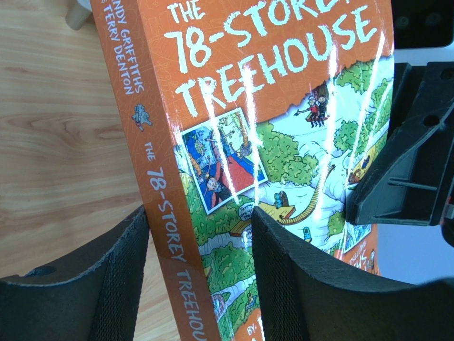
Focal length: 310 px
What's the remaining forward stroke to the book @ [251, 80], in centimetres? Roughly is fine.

about 4 cm

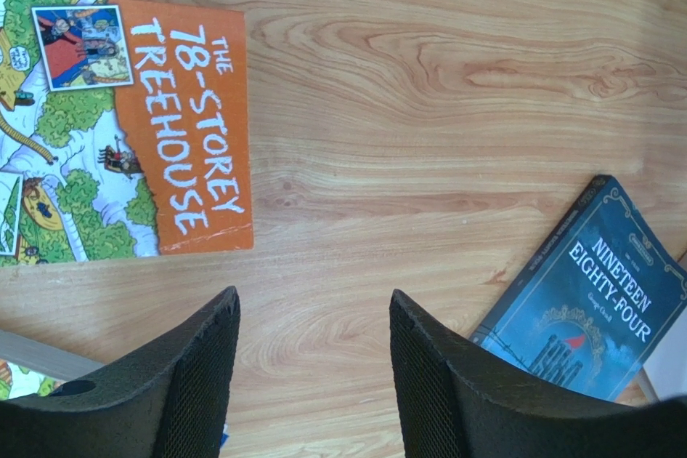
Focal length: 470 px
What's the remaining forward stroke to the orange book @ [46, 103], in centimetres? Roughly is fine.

about 11 cm

